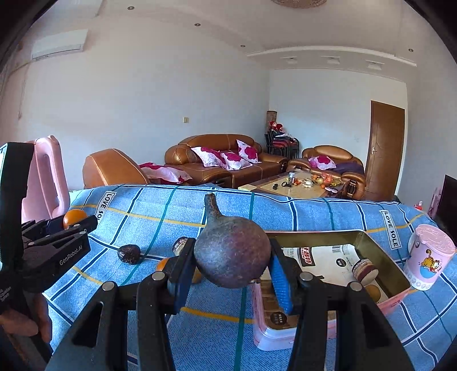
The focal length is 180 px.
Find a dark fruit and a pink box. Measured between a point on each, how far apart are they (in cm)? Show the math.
Dark fruit: at (232, 249), depth ≈ 8.9 cm
Pink box: at (270, 335), depth ≈ 10.4 cm
Difference in the image plane ≈ 8.8 cm
Depth difference = 10.4 - 8.9 = 1.5 cm
Straight-line distance = √(difference in the image plane² + depth difference²) = √(8.8² + 1.5²) = 8.9 cm
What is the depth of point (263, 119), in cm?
396.6
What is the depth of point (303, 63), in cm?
296.9
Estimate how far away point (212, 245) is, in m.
0.092
